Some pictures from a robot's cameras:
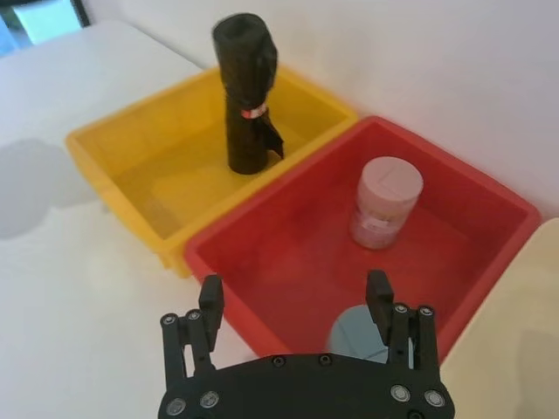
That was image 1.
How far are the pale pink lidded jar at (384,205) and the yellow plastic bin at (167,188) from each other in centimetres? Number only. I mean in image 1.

23.2

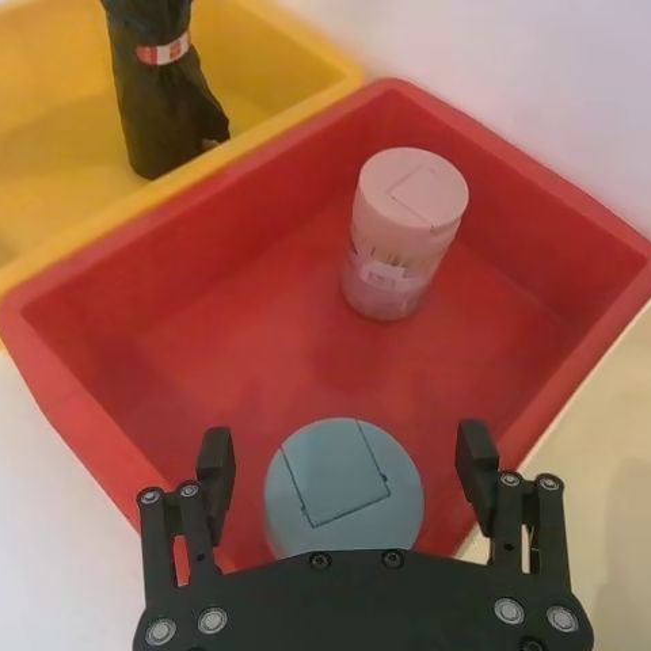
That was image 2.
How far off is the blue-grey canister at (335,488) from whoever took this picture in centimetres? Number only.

16.3

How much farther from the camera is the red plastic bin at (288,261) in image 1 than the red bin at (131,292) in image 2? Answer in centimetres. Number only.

8.2

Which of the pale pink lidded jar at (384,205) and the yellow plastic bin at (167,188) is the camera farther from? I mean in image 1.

yellow plastic bin

